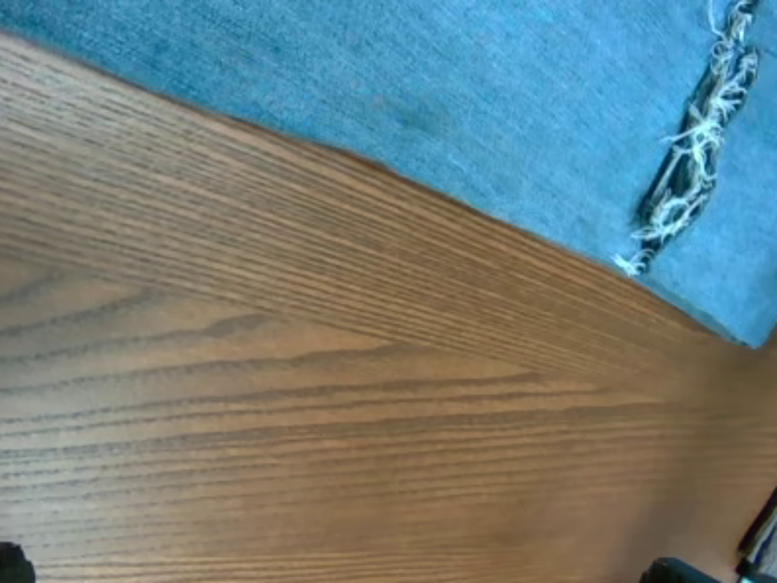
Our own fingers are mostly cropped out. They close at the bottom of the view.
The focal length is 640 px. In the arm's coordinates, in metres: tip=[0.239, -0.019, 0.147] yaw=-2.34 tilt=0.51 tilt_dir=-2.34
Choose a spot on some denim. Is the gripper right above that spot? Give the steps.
Denim: pixel (513, 99)
Going straight down, the gripper lands at: (107, 269)
Gap right in the picture ≈ 0.175 m
Gap up in the picture ≈ 0.052 m
Picture right, in the arm's axes = (cos(yaw), sin(yaw)) = (cos(-2.34), sin(-2.34)) = (-0.696, -0.718)
Picture up, in the arm's axes = (-sin(yaw), cos(yaw)) = (0.718, -0.696)
Move = gap right × picture right + gap up × picture up = 0.175 × (-0.696, -0.718) + 0.052 × (0.718, -0.696) = (-0.084, -0.162) m
New position = tip + move = (0.239, -0.019) + (-0.084, -0.162) = (0.155, -0.181) m
Distance to move = √((-0.084)² + (-0.162)²) = 0.182 m
Lined up (within 0.02 m)? 0.182 ≥ 0.02, so no
